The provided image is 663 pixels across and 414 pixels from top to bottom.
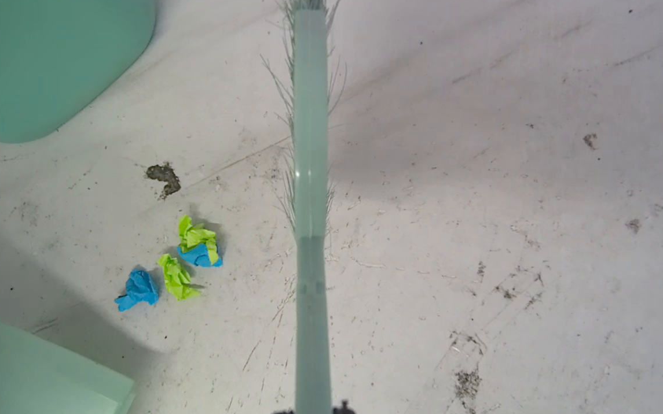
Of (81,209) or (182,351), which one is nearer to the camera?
(182,351)

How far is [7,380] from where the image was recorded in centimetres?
24.8

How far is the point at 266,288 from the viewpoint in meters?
0.274

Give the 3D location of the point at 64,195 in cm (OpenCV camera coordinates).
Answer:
(-21.8, -0.8, 30.5)

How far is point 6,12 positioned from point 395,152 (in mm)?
250

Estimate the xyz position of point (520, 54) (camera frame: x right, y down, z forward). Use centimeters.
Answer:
(13.1, -10.0, 28.2)

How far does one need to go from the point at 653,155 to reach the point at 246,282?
0.278 m

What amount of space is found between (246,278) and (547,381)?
202 mm

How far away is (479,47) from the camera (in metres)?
0.287

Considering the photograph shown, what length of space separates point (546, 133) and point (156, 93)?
0.961 feet

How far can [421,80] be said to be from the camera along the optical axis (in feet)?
0.944

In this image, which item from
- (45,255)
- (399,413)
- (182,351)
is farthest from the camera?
(45,255)

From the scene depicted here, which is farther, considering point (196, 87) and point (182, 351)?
point (196, 87)

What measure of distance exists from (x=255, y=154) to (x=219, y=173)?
1.20 inches

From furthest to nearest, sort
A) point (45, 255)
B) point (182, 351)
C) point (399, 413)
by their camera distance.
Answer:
point (45, 255) → point (182, 351) → point (399, 413)

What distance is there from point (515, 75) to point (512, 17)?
0.136 feet

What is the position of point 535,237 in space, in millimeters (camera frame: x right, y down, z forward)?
(131, 18, 261)

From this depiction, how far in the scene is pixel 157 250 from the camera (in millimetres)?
289

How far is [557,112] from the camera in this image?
0.895ft

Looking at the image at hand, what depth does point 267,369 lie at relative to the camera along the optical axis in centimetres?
26.5

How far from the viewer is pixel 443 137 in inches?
10.97

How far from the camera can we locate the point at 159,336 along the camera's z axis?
277mm

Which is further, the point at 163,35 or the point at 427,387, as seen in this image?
the point at 163,35
